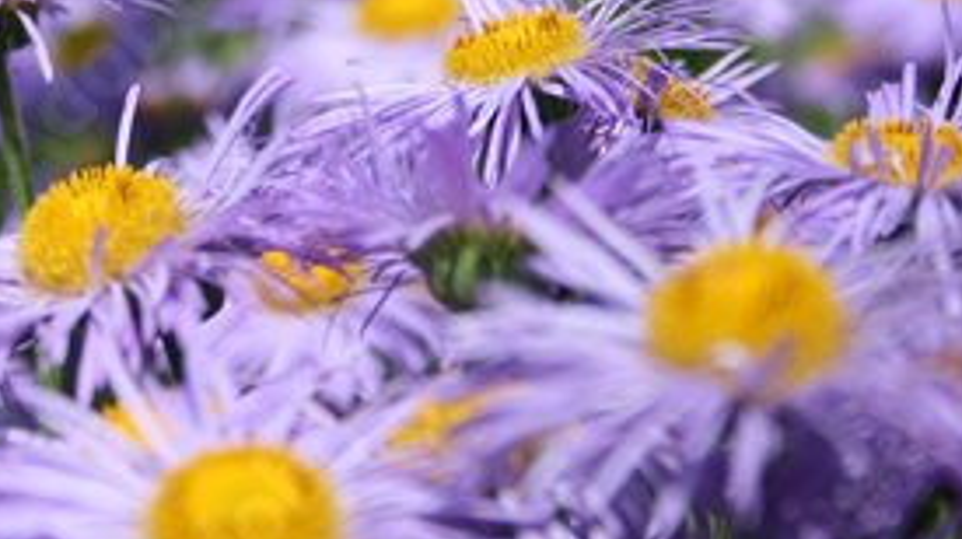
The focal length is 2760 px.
The actual length of the yellow disc floret at [750, 313] is close to 1.5 centimeters.
Relative to the camera, the purple daisy flower at [694, 358] sits at a depth of 21.3 centimeters.
